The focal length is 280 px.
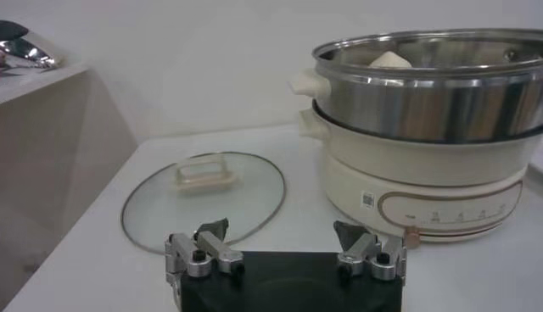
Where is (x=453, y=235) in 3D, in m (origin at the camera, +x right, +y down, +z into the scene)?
(0.213, 0.092, 0.326)

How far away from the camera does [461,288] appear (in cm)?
29.8

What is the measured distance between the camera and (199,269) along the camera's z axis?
0.141 metres

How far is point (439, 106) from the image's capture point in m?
0.256

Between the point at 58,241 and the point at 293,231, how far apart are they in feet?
2.993

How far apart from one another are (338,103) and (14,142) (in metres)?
0.845

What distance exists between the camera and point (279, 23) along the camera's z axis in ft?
2.008

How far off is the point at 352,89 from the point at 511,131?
0.504 feet

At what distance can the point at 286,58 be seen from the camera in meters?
0.652

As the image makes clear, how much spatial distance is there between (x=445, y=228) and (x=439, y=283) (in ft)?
0.201

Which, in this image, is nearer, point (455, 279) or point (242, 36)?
point (455, 279)

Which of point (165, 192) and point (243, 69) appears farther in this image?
point (243, 69)

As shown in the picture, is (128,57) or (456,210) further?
(128,57)

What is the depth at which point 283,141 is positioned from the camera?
2.089 ft

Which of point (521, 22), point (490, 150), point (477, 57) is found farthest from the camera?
point (521, 22)

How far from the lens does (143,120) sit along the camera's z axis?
0.715 meters

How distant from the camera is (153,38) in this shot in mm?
617

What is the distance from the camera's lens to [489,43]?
1.329ft

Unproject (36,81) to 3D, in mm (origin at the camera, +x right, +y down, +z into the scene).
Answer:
(-423, -134, 494)

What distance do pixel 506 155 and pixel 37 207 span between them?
1104mm

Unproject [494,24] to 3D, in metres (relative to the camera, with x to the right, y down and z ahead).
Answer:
(0.498, -0.298, 0.621)

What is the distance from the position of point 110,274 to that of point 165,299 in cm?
9.3

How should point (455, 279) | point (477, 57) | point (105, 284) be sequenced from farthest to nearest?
1. point (477, 57)
2. point (105, 284)
3. point (455, 279)
